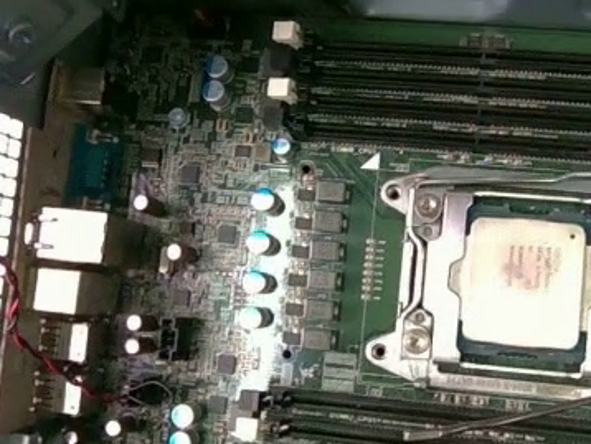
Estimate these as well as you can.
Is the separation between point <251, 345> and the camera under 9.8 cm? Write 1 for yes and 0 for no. 0
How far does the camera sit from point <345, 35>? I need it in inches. 9.5 in
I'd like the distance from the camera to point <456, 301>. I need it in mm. 213 mm
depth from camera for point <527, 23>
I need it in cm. 22.7 cm
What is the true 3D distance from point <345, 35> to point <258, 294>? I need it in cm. 9.9 cm
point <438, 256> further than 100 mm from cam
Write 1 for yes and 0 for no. 1
